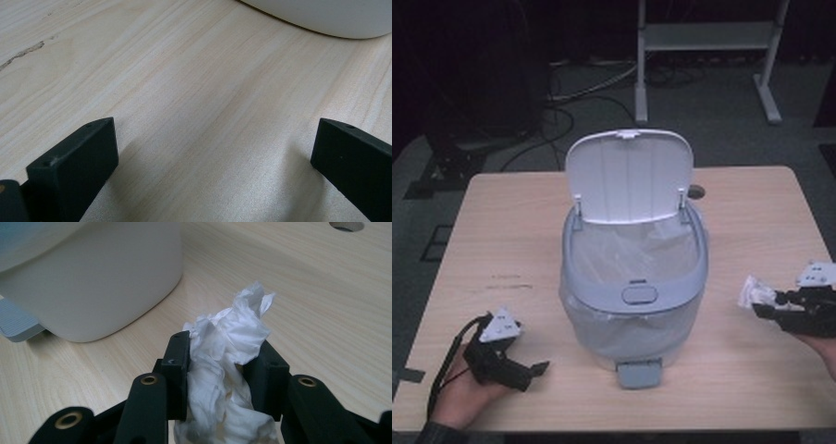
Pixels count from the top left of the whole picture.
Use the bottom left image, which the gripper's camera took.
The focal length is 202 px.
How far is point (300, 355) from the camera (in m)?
0.20
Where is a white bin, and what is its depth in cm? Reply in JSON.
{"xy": [99, 277], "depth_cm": 16.8}
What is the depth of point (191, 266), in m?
0.28
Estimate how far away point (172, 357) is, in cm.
7.7
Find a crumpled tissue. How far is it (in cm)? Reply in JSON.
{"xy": [228, 356], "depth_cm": 8.7}
